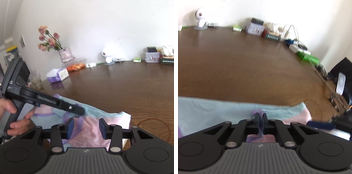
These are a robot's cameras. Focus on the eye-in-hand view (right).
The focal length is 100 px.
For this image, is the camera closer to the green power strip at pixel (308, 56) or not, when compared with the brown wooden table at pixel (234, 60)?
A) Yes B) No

B

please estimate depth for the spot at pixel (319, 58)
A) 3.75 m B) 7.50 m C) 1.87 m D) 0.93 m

D

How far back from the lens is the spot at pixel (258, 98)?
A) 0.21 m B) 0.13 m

A

